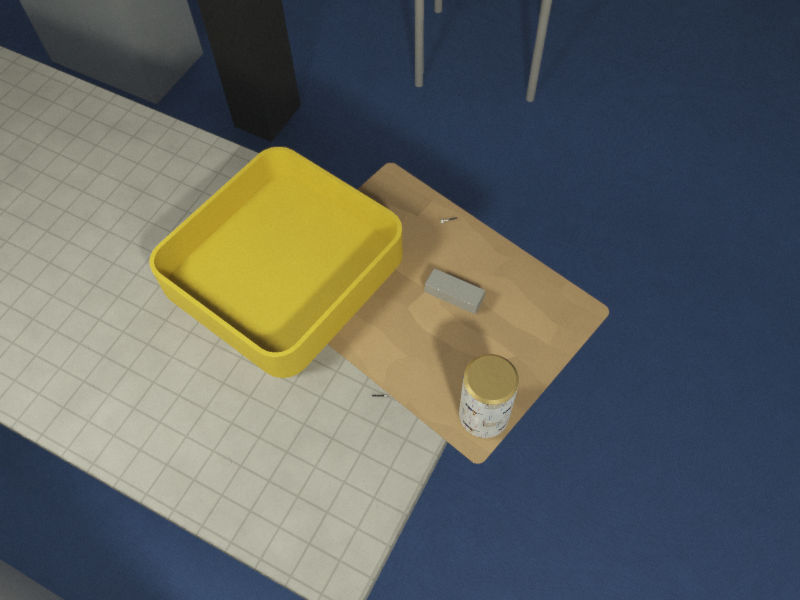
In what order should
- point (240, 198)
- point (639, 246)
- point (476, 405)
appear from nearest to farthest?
point (476, 405), point (240, 198), point (639, 246)

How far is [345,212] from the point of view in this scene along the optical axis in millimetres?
1187

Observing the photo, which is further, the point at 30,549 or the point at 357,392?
the point at 30,549

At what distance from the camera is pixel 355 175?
2.432 meters

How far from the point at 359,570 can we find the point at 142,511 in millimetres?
1167

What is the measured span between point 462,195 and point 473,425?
4.905 feet

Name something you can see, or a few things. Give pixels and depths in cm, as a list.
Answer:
- bin (279,259): 114.6 cm

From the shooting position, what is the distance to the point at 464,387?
36.19 inches

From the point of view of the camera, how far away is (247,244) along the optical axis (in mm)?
1161

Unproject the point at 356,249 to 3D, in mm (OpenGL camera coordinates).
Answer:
(-65, 76, -1152)

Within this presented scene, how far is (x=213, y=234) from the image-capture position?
46.11 inches

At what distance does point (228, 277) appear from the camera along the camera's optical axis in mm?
1132

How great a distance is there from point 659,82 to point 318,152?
1183 millimetres

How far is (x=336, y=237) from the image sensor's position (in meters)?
1.164

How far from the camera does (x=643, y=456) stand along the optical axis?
1.955 metres

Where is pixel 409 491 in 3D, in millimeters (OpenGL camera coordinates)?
(12, -242, -971)

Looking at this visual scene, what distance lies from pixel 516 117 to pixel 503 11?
1.705 ft

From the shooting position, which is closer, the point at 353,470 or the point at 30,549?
the point at 353,470
